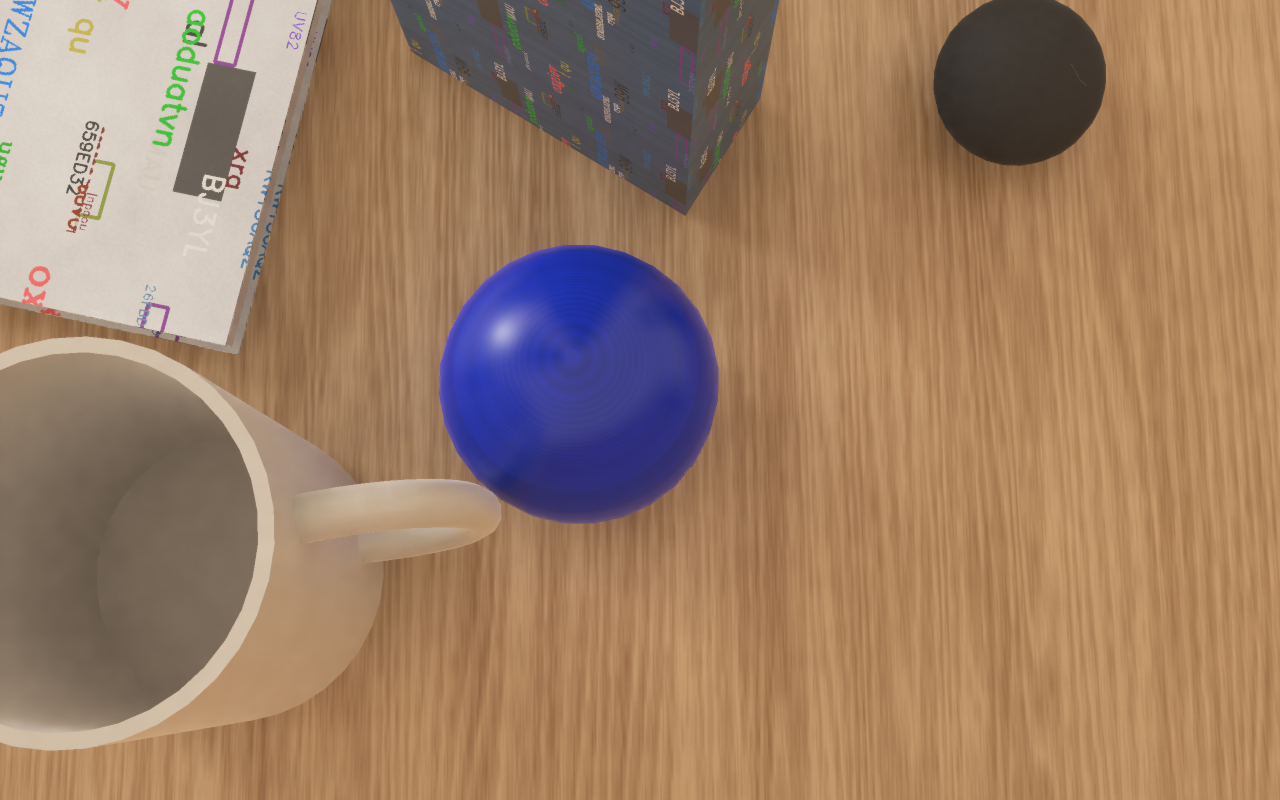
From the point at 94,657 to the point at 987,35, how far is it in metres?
0.264

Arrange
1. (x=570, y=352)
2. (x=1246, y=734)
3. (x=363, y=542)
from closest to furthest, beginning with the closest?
(x=570, y=352)
(x=363, y=542)
(x=1246, y=734)

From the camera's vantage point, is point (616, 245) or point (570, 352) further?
point (616, 245)

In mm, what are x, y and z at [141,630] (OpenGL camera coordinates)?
(-126, -58, -383)

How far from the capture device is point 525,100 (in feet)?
1.283

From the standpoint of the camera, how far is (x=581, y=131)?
38.7cm

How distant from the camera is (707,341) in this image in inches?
13.88

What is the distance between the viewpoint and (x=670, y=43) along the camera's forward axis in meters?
0.297

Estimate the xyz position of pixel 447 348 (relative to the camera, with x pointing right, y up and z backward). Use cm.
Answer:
(-4.5, 1.2, -35.2)

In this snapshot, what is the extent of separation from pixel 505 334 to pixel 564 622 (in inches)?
3.49

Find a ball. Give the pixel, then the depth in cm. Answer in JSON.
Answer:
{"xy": [1019, 80], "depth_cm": 36.7}

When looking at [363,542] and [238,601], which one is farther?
[238,601]

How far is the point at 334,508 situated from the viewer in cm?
29.2

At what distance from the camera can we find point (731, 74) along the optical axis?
1.129 feet

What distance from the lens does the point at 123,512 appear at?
388 millimetres

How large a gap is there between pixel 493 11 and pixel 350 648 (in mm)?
157

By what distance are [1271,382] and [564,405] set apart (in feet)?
0.633

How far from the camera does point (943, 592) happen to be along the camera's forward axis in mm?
387
